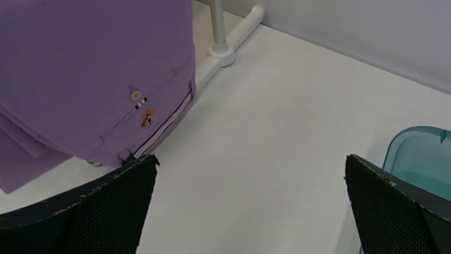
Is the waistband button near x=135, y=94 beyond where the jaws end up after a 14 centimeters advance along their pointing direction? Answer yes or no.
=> Yes.
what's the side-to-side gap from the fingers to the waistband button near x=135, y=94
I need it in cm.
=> 16.5 centimeters to the left.
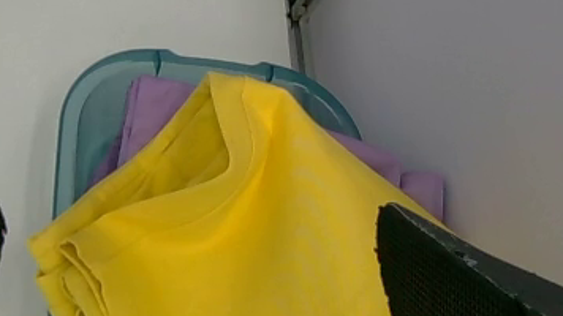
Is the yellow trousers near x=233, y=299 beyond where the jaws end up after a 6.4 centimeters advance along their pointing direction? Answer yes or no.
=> Yes.
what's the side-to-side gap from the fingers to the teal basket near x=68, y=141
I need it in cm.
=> 9.0 centimeters to the left.
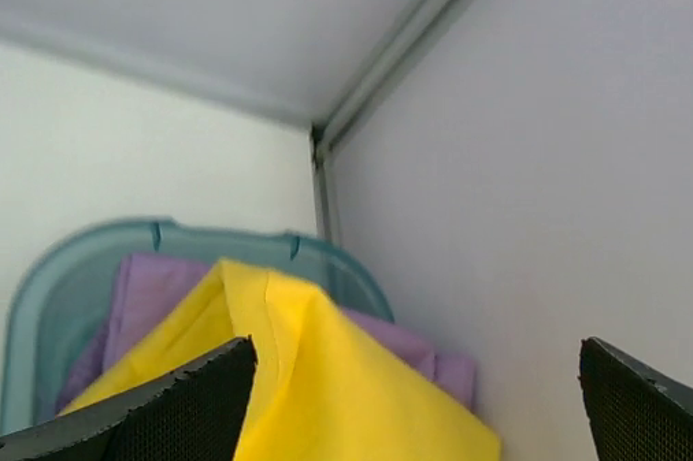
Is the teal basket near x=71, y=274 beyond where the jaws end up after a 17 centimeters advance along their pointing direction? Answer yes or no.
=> No.
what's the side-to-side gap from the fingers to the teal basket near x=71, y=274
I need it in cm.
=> 20.5 centimeters to the left.
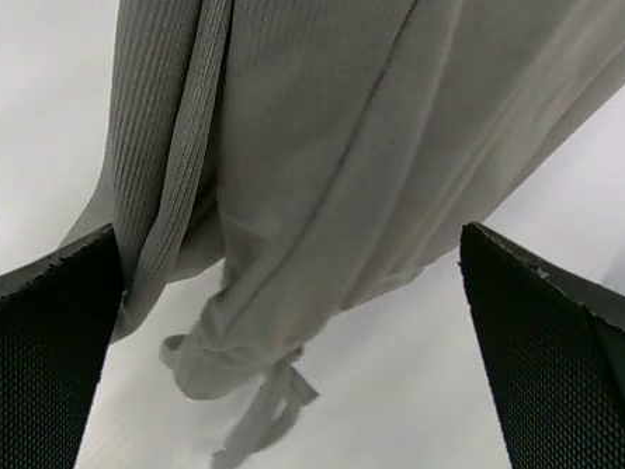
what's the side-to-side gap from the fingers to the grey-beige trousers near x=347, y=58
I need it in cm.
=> 1.2 centimeters to the right.
